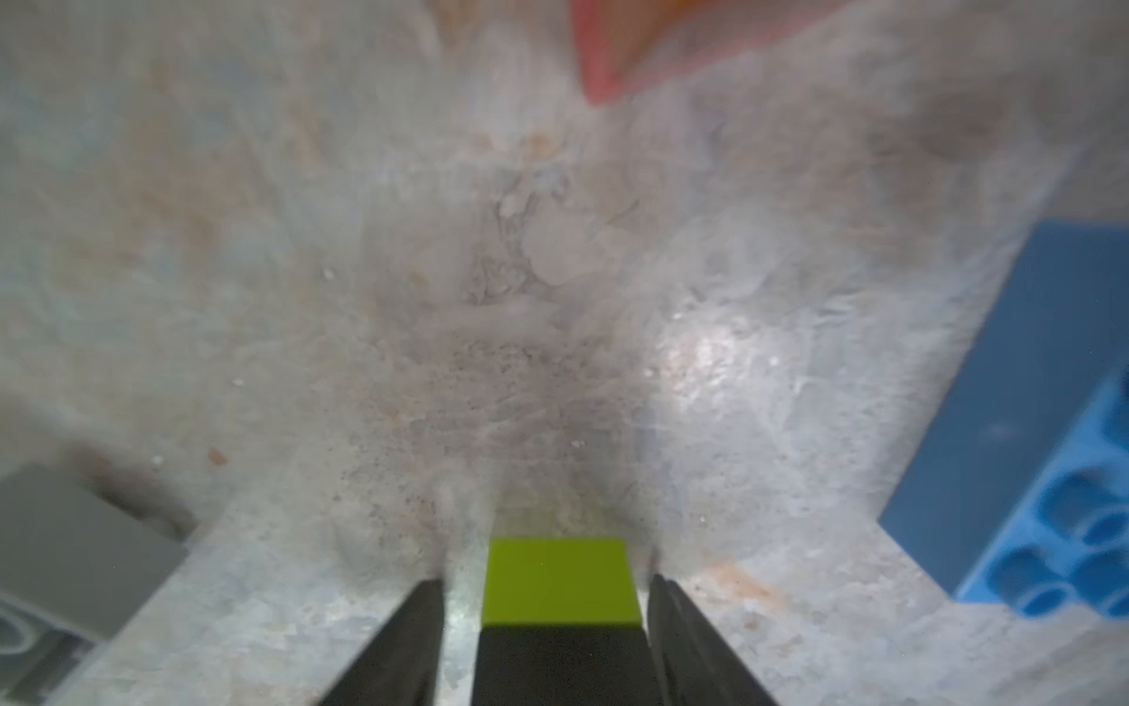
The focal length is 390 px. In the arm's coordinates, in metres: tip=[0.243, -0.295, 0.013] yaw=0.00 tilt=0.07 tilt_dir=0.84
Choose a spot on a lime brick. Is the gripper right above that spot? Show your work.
Lime brick: pixel (559, 581)
Spot straight below the gripper: (548, 595)
Offset right in the image ≈ 0.001 m
Offset up in the image ≈ 0.017 m
Image right, in the arm's axes = (cos(yaw), sin(yaw)) = (cos(0.00), sin(0.00)) = (1.000, 0.000)
Image up, in the arm's axes = (-sin(yaw), cos(yaw)) = (0.000, 1.000)
Move = offset right × image right + offset up × image up = 0.001 × (1.000, 0.000) + 0.017 × (0.000, 1.000) = (0.001, 0.017) m
Goal = tip + move = (0.243, -0.295) + (0.001, 0.017) = (0.244, -0.278) m
Length of the move = √(0.001² + 0.017²) = 0.017 m
Lined up (within 0.02 m)? 0.017 < 0.02, so yes
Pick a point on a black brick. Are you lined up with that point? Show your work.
Black brick: pixel (561, 665)
Spot straight below the gripper: (548, 595)
Offset right in the image ≈ 0.001 m
Offset up in the image ≈ 0.016 m (as if seen from straight overhead; perspective puts the point's pixel below the landing spot)
Image right, in the arm's axes = (cos(yaw), sin(yaw)) = (cos(0.00), sin(0.00)) = (1.000, 0.000)
Image up, in the arm's axes = (-sin(yaw), cos(yaw)) = (0.000, 1.000)
Move = offset right × image right + offset up × image up = 0.001 × (1.000, 0.000) + 0.016 × (0.000, 1.000) = (0.001, 0.016) m
Goal = tip + move = (0.243, -0.295) + (0.001, 0.016) = (0.244, -0.279) m
Length of the move = √(0.001² + 0.016²) = 0.016 m
Lined up (within 0.02 m)? 0.016 < 0.02, so yes
